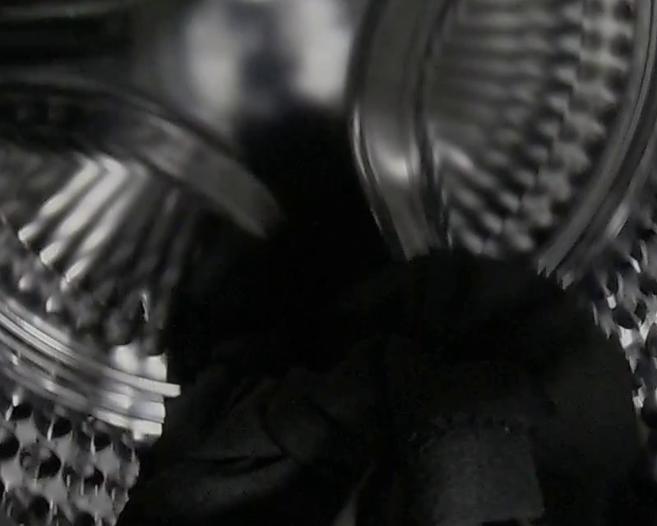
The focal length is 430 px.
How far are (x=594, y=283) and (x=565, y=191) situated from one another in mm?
71

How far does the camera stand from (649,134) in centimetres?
23.0

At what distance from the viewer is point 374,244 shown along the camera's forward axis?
22.9 centimetres

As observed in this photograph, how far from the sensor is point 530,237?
27.5 cm

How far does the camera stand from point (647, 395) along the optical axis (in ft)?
0.69

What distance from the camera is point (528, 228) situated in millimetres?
273

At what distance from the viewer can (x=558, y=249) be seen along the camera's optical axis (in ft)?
0.91

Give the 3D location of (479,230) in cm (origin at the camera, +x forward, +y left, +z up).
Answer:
(26.6, -9.8, 2.1)

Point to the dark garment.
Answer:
(455, 459)

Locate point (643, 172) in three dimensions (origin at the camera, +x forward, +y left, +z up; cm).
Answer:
(23.8, -21.3, 6.1)

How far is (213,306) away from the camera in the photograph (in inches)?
10.04

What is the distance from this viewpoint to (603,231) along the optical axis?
0.26m
